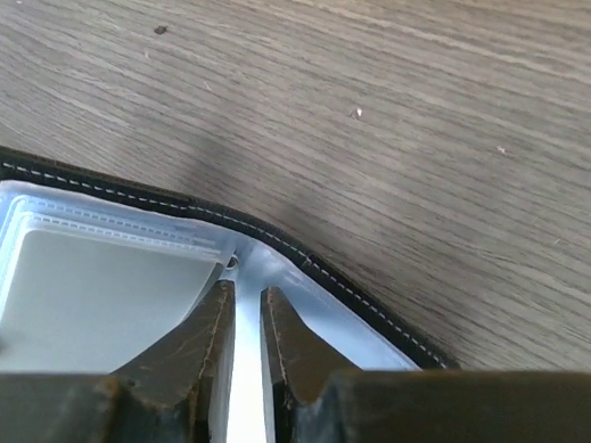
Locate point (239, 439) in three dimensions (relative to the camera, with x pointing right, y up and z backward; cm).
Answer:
(-2.1, -8.0, -17.7)

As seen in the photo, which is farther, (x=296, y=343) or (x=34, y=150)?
(x=34, y=150)

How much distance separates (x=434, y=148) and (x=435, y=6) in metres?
0.043

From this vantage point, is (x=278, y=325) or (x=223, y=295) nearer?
(x=278, y=325)

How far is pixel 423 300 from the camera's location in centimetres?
15.4

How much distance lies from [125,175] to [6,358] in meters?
0.091

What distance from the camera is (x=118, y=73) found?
208 millimetres

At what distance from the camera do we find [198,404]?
2.63 inches

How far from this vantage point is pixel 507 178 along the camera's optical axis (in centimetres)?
14.5

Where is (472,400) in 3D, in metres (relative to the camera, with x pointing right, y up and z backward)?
(0.012, -0.012, -0.034)

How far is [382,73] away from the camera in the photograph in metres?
0.160

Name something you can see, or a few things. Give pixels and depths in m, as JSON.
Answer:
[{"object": "pale sleeve", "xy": [100, 295], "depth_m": 0.136}]

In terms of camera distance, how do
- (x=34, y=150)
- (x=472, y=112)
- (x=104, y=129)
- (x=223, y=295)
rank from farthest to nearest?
(x=34, y=150) → (x=104, y=129) → (x=472, y=112) → (x=223, y=295)

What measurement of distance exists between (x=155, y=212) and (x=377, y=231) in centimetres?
7.1

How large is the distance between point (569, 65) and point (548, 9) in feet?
0.055

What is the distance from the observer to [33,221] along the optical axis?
0.116 meters

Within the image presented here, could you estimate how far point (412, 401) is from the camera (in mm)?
33

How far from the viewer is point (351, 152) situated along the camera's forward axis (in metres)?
0.164
